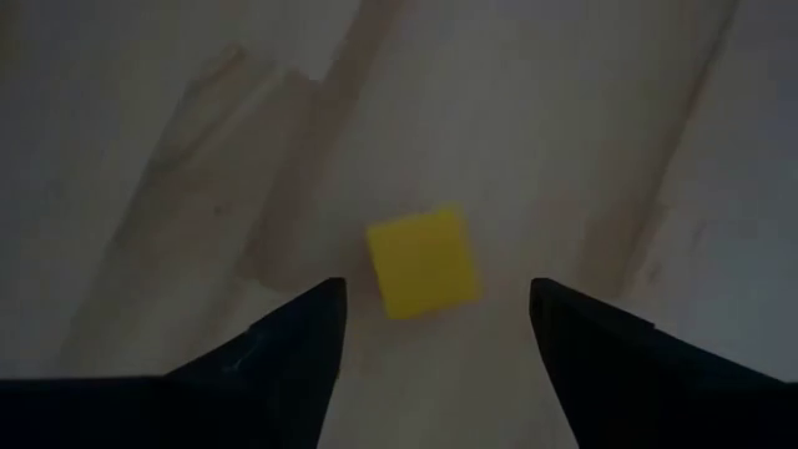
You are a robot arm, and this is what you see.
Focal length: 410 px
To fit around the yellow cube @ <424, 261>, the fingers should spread 1.2 in.
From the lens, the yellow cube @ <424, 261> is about 5.0 in away.
